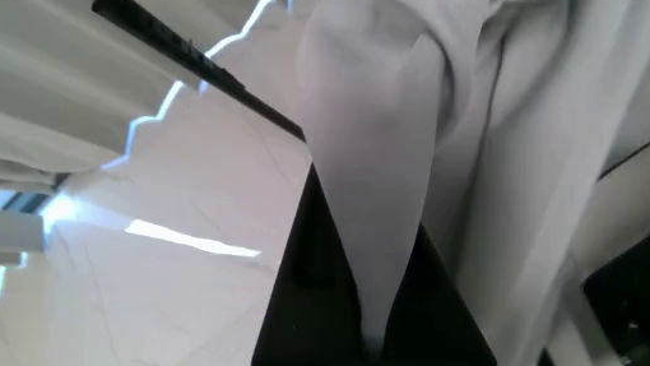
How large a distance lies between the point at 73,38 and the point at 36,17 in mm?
111

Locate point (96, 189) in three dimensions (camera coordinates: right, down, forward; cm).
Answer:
(-89.0, 2.6, 157.2)

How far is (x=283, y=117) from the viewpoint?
2.835 ft

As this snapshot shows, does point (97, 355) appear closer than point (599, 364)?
No

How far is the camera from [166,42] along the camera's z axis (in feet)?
1.90

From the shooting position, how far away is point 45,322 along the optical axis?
1524 mm

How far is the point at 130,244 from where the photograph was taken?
56.23 inches

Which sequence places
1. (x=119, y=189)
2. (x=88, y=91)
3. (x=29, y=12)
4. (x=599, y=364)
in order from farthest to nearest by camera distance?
(x=119, y=189)
(x=88, y=91)
(x=29, y=12)
(x=599, y=364)

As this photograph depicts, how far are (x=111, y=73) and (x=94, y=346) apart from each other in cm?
92.2

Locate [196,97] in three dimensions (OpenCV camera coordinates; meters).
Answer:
(-0.456, -0.304, 1.450)

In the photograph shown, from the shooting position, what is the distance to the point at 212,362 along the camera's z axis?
1.18 m

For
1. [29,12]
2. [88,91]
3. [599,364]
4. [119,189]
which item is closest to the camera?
[599,364]

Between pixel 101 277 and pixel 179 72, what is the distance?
782mm

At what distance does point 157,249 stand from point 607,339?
1.23 metres

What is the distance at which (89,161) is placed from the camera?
152.1 centimetres

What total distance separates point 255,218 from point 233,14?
2.294ft

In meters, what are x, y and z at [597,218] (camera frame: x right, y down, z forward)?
(0.433, 0.057, 0.669)

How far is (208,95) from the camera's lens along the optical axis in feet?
4.70

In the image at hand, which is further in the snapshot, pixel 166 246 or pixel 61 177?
pixel 61 177

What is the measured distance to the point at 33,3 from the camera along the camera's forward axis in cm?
102.3

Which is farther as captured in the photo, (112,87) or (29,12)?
(112,87)

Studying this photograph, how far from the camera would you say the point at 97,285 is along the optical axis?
1.45 metres

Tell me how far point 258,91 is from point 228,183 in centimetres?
31.8
